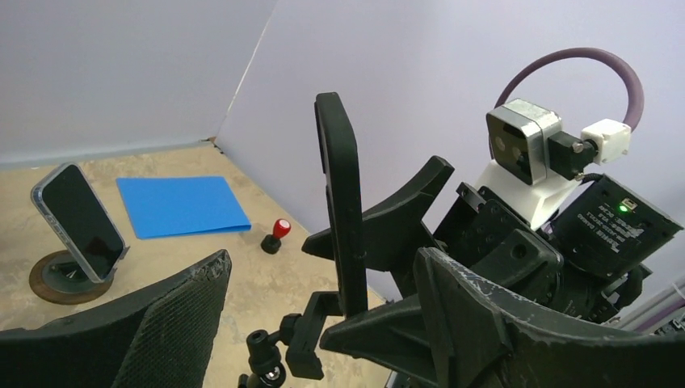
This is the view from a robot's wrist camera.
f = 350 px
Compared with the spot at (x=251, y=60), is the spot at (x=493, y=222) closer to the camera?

Yes.

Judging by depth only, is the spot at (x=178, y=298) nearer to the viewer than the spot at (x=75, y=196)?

Yes.

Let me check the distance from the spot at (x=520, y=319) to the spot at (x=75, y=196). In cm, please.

I get 50.1 centimeters.

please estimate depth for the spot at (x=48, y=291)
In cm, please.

44.9 centimeters, roughly.

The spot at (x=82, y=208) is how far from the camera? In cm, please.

Roughly 42.6 centimeters from the viewpoint.

